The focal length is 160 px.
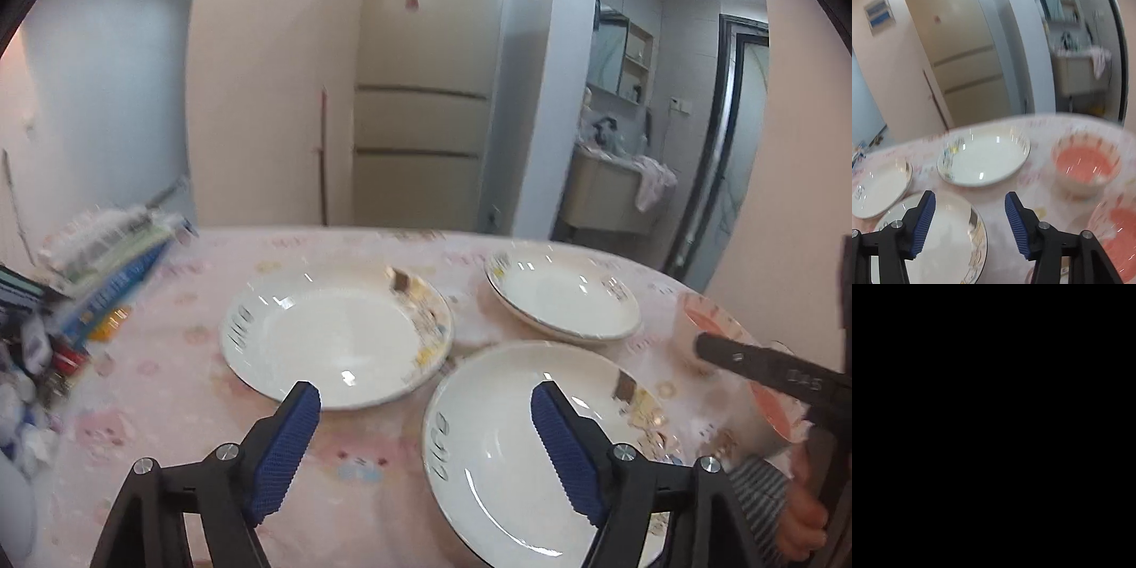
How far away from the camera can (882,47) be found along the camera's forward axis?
1190 millimetres

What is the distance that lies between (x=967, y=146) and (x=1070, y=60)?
139.8 centimetres

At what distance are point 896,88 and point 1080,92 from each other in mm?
1994

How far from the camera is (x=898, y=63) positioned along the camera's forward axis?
1336mm

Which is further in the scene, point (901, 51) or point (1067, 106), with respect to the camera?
point (1067, 106)

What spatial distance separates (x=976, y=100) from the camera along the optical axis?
123.7cm

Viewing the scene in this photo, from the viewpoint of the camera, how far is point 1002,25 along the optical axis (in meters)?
1.323

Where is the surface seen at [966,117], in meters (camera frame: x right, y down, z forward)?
(-0.225, -0.204, 1.302)

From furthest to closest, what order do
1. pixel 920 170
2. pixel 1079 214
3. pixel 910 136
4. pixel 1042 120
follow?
pixel 910 136, pixel 1042 120, pixel 920 170, pixel 1079 214

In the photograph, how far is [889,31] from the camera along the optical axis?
44.00 inches

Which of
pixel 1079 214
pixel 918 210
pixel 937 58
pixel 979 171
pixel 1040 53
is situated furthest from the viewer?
pixel 1040 53

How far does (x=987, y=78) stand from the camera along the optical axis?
116.1cm

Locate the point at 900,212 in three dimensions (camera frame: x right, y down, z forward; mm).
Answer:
(-153, 117, 209)

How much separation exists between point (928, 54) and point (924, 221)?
1240 mm

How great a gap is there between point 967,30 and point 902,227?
1252 mm

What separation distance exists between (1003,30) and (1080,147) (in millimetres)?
1657

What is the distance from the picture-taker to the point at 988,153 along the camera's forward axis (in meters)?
0.335

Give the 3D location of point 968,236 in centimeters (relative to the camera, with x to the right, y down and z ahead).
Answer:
(-3.0, 12.5, 17.9)

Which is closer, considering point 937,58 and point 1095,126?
point 1095,126

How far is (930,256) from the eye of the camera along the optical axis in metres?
0.155

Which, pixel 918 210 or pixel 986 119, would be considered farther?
pixel 986 119

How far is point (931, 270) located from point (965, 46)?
1242 mm

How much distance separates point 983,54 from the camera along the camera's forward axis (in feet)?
3.494
